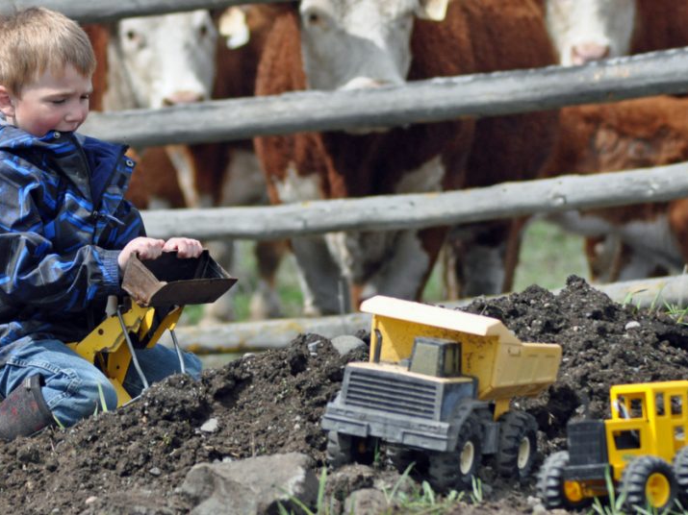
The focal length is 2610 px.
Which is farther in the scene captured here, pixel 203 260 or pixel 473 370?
pixel 203 260

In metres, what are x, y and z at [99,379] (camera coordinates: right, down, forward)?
(-0.59, 0.29, 6.27)

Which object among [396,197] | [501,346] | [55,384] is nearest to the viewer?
[501,346]

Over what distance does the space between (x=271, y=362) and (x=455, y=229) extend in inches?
302

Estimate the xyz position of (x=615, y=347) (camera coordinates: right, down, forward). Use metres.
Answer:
(0.64, 0.21, 6.18)

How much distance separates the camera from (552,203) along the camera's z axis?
1058 centimetres

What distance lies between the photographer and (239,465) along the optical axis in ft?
16.5

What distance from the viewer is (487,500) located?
4947 mm

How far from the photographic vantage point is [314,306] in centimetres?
1323

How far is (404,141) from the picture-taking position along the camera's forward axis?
12.4 m

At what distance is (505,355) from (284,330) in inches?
235

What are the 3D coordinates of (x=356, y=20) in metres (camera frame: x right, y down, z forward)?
(0.06, -1.11, 12.23)

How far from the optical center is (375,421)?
4.88 metres

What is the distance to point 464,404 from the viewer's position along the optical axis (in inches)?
192

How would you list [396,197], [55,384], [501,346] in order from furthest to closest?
1. [396,197]
2. [55,384]
3. [501,346]

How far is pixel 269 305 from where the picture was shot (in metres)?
18.0

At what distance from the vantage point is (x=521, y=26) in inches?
551

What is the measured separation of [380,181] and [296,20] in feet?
2.93

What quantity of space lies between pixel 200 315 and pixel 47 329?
1245 centimetres

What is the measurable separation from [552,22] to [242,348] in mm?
5311

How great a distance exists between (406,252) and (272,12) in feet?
6.65

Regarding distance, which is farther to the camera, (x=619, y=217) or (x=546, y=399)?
(x=619, y=217)

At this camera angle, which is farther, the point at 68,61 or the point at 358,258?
the point at 358,258
